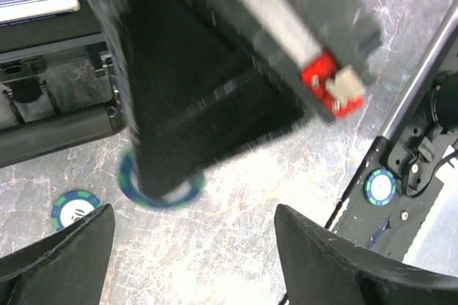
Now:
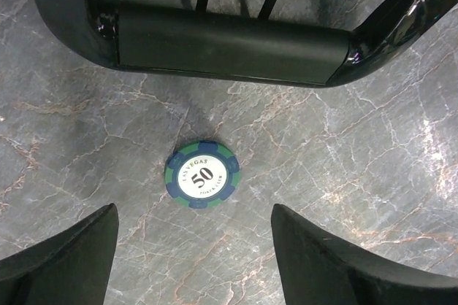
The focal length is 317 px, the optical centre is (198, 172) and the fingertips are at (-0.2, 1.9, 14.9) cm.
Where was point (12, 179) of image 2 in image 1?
out of view
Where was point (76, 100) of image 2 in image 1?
out of view
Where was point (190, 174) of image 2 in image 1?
[69, 217]
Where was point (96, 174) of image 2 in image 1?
[7, 241]
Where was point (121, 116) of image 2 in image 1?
[9, 197]
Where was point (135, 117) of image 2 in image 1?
[18, 195]
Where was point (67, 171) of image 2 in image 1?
out of view
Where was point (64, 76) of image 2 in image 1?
out of view
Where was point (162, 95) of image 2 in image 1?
[29, 175]
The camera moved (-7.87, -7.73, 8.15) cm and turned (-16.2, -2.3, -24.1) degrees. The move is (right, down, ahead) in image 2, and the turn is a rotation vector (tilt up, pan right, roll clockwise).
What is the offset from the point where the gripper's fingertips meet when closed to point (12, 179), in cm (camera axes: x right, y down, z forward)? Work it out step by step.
Match in image 1: out of view, so can't triangulate
Depth: about 15.6 cm
Right of the camera: about -9.3 cm
Down from the camera: about 0.3 cm
From the fingertips = (right, down, depth) - fingertips = (-9.3, 0.3, 15.6) - (-0.2, 1.9, 14.9) = (-9.1, -1.6, 0.7) cm
If I closed now, would that point be between the fingertips? no
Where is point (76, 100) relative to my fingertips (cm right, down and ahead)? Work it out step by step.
Match in image 1: out of view, so can't triangulate
Depth: about 14.2 cm
Right of the camera = (x - centre x) * depth / focal length = (76 - 198) * 14.2 / 317 = -5.5 cm
Down from the camera = (y - centre y) * depth / focal length = (100 - 172) * 14.2 / 317 = -3.2 cm
From the fingertips = (right, down, depth) - fingertips = (-5.5, -3.2, 14.2) - (-0.2, 1.9, 14.9) = (-5.3, -5.1, -0.7) cm
If I closed now, would that point be between the fingertips? no
